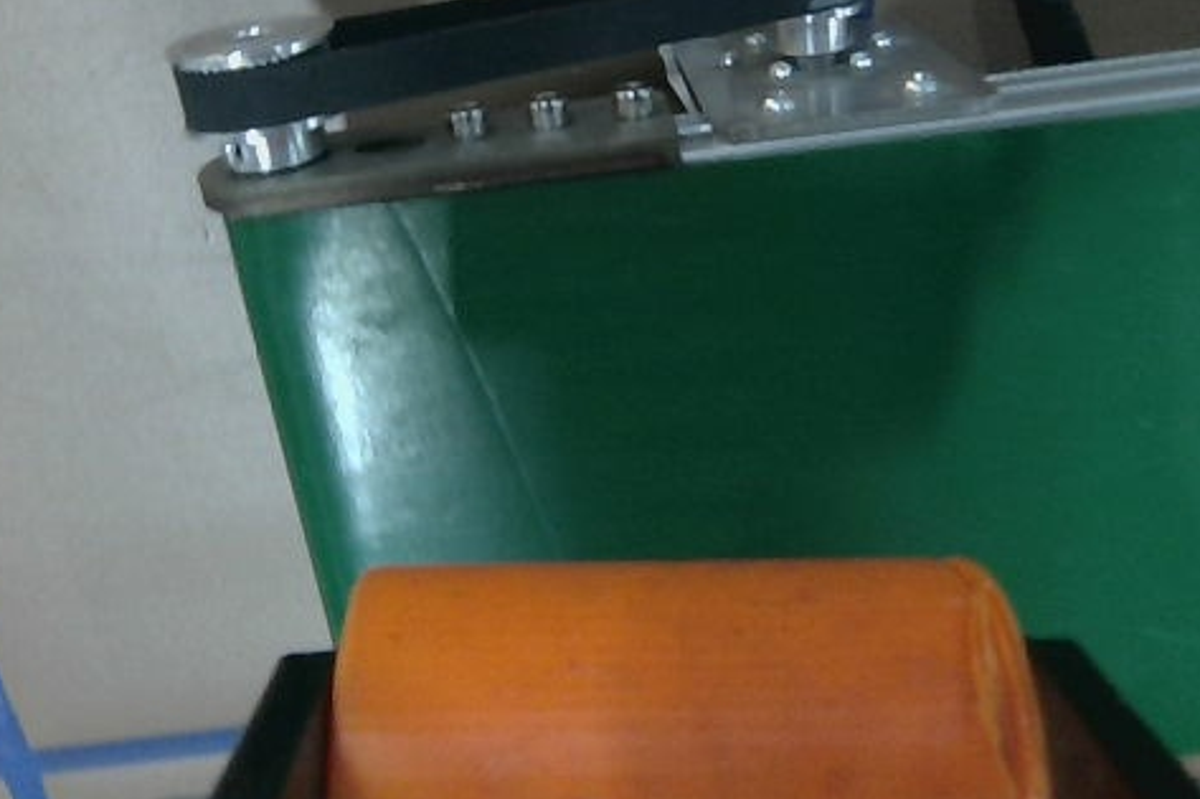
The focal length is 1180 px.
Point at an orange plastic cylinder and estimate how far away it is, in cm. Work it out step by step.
Position in the image: (617, 711)
Opposite edges: (336, 711), (1036, 711)
Apparent size = 1036 - 336 = 700 px
True size ≈ 8.0 cm
Distance from the camera = focal length * true size / apparent size = 1180 * 8.0 / 700 = 13.5 cm
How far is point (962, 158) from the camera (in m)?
0.195
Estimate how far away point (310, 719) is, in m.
0.132
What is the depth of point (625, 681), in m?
0.132
